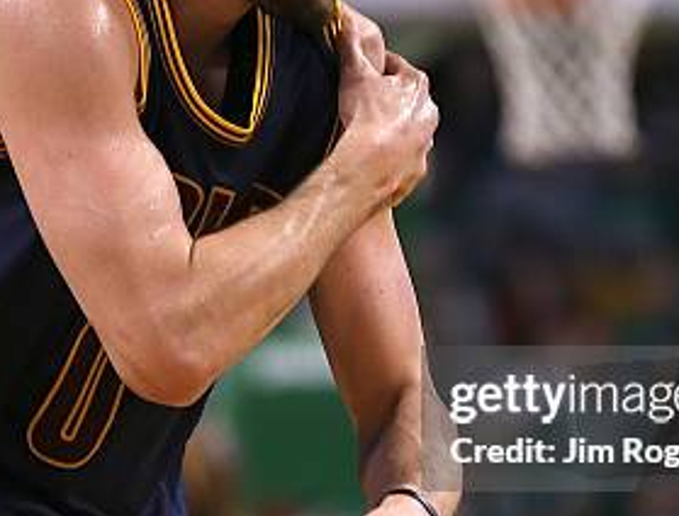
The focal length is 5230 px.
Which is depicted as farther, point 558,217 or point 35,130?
point 558,217

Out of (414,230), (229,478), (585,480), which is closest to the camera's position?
(585,480)

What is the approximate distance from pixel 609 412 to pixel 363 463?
120 inches

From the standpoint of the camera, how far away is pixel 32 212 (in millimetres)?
6289

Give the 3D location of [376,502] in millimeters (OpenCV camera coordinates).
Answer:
(48, 322, 6897)

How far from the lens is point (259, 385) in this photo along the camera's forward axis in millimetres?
14883

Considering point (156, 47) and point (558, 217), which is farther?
point (558, 217)

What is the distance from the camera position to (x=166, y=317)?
20.4ft

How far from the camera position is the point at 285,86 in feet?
22.5

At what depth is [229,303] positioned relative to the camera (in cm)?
627

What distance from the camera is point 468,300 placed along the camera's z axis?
76.7 ft

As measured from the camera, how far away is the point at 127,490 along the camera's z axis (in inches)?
267

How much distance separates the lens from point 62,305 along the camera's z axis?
6536mm

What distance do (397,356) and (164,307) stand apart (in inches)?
38.1

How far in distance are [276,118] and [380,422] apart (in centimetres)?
52

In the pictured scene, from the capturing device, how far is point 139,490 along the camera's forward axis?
682cm

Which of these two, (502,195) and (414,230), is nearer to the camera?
(414,230)

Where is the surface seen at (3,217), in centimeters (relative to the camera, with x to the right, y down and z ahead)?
(-42, -5, 650)

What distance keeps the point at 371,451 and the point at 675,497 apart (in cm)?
1508

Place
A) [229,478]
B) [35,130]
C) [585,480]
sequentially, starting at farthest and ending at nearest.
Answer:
1. [229,478]
2. [585,480]
3. [35,130]

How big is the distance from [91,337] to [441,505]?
624 millimetres

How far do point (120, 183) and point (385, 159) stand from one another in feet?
1.70

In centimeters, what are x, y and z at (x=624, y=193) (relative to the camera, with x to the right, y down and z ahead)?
(137, -31, 2519)
